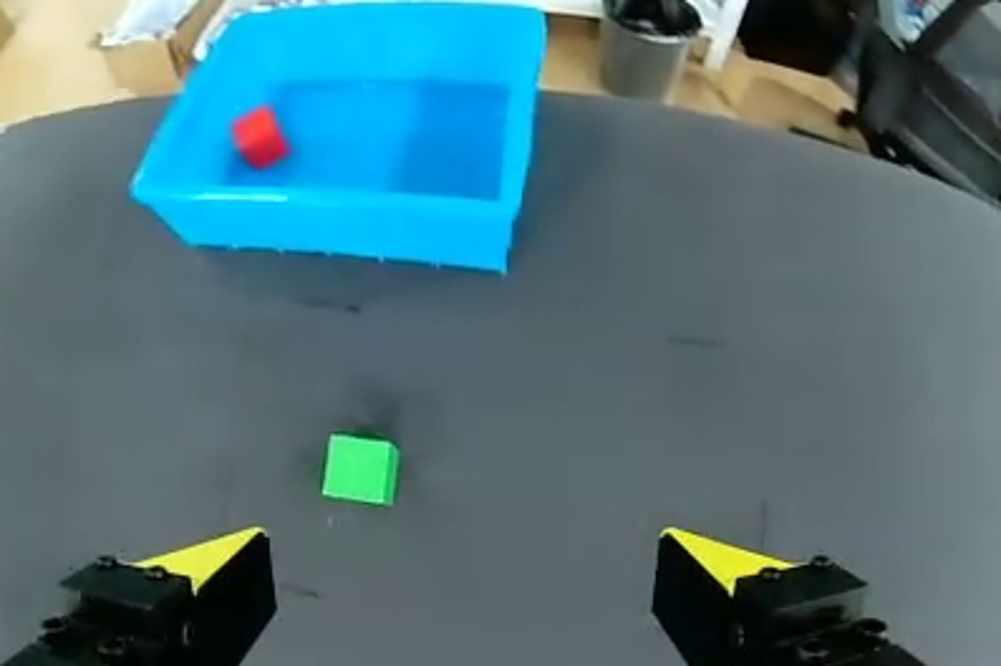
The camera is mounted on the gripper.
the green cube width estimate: 36 millimeters
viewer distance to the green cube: 239 millimeters
